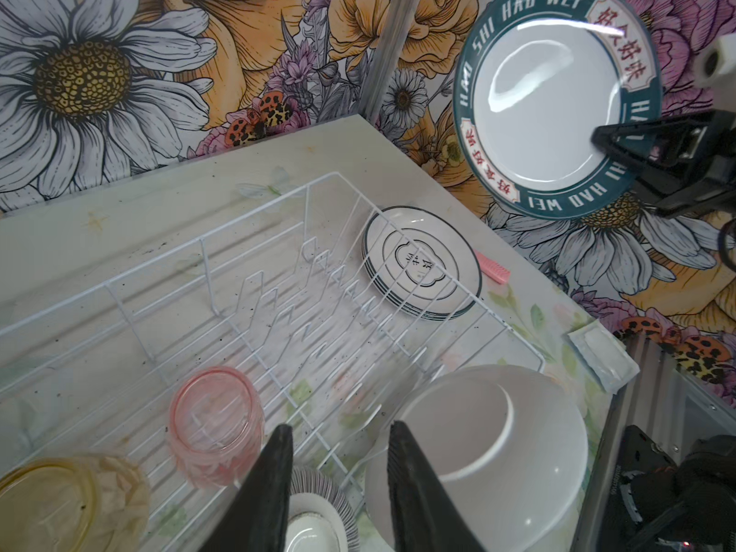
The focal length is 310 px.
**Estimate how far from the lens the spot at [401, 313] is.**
46.4 centimetres

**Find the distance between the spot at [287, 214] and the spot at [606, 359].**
57.1 centimetres

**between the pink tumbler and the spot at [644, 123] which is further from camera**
The spot at [644, 123]

